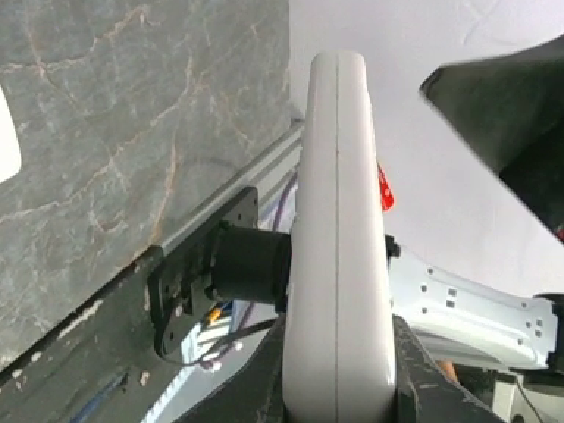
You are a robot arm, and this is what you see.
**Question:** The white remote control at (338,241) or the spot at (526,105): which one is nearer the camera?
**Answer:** The white remote control at (338,241).

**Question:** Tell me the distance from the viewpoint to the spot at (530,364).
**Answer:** 0.548 metres.

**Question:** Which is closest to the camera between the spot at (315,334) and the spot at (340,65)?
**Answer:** The spot at (315,334).

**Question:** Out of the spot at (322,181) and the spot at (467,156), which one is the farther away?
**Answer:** The spot at (467,156).

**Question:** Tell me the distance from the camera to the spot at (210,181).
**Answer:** 0.547 metres.

